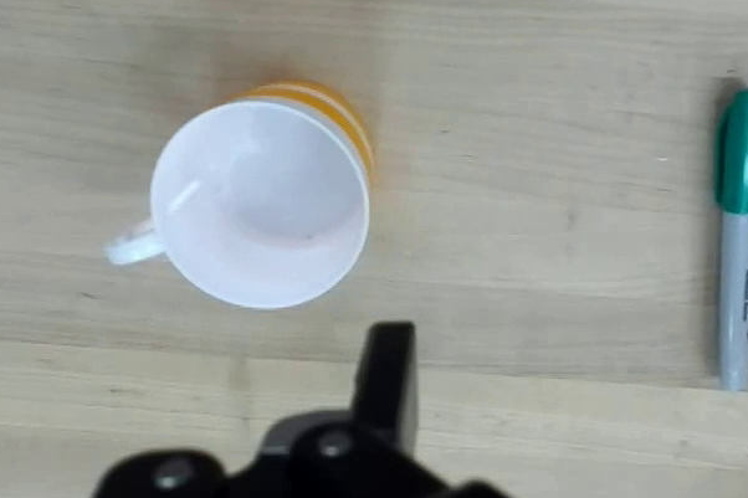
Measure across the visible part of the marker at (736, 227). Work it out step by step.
Physical size ≈ 13.8 cm
Edges: (728, 389), (744, 90)
Size in the image = sqrt((744 - 728)^2 + (389 - 90)^2) = 299 px
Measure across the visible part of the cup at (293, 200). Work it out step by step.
Physical size ≈ 7.2 cm
Edges: (161, 155), (368, 226)
Size in the image = sqrt((368 - 161)^2 + (226 - 155)^2) = 219 px
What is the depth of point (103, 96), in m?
0.375
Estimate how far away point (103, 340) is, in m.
0.408
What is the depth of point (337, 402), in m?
0.425
